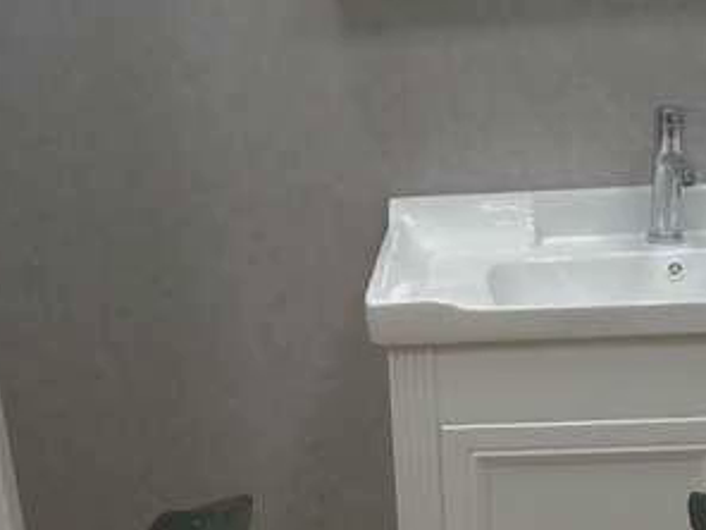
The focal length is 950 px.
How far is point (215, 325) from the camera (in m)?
1.468
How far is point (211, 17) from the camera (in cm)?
134.0
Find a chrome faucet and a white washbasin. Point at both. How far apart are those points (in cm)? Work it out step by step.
Chrome faucet: at (671, 165), depth ≈ 128.5 cm
White washbasin: at (506, 266), depth ≈ 128.5 cm
Difference across the image ≈ 26.3 cm
Depth difference = 128.5 - 128.5 = 0.0 cm
Straight-line distance = √(difference across the image² + depth difference²) = √(26.3² + 0.0²) = 26.3 cm
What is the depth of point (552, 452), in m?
1.005
